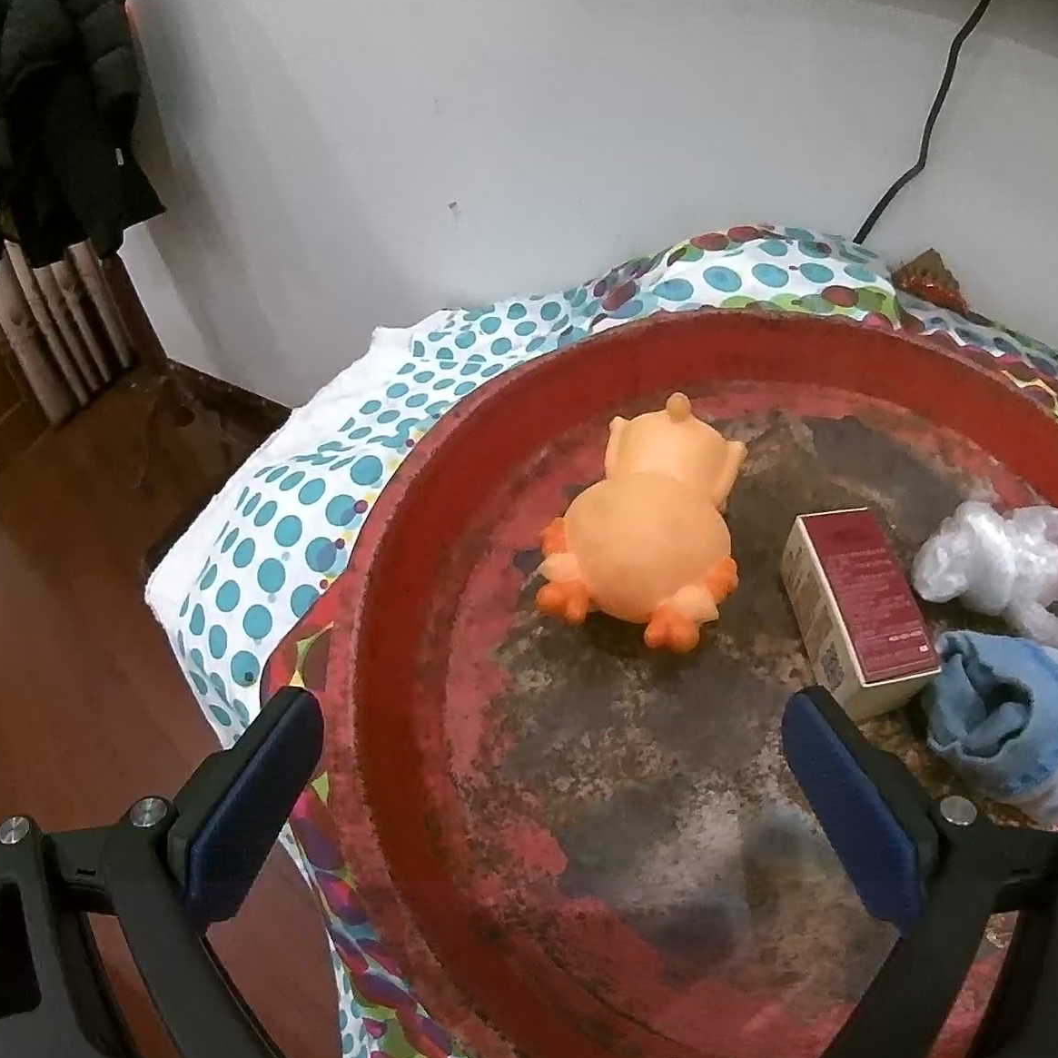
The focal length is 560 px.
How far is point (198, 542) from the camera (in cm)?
42.4
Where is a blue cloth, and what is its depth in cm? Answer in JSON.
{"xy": [1016, 711], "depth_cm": 9.9}
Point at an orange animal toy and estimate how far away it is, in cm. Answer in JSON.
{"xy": [637, 548], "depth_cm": 15.3}
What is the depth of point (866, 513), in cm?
16.3
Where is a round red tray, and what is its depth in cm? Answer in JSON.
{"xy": [588, 855], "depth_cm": 13.2}
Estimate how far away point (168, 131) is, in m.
0.744
